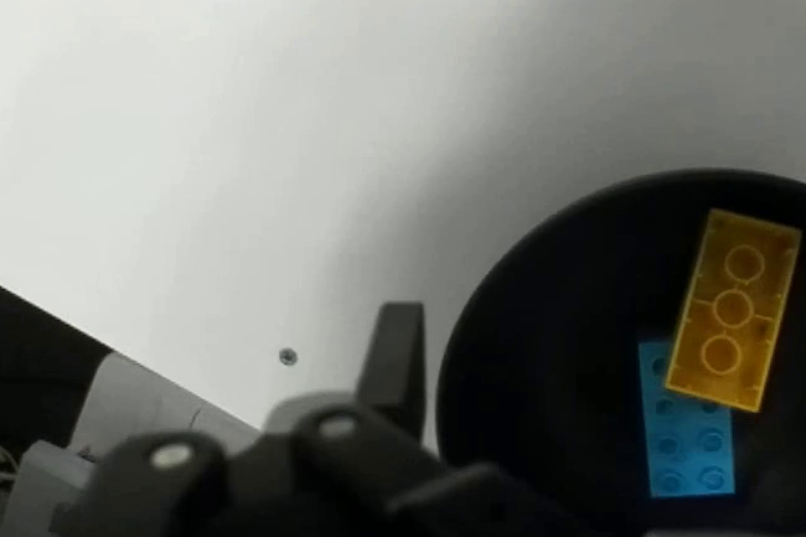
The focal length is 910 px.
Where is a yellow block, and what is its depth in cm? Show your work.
Location: (733, 309)
Edge pixels: (709, 401), (755, 218)
Size in the image = sqrt((755 - 709)^2 + (401 - 218)^2) = 189 px
True size: about 6.2 cm
Depth = focal length * true size / size in the image = 910 * 6.2 / 189 = 29.9 cm
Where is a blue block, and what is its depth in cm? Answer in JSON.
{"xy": [690, 445], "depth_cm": 34.0}
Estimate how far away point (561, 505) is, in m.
0.351
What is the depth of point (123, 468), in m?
0.104
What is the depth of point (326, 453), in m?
0.109
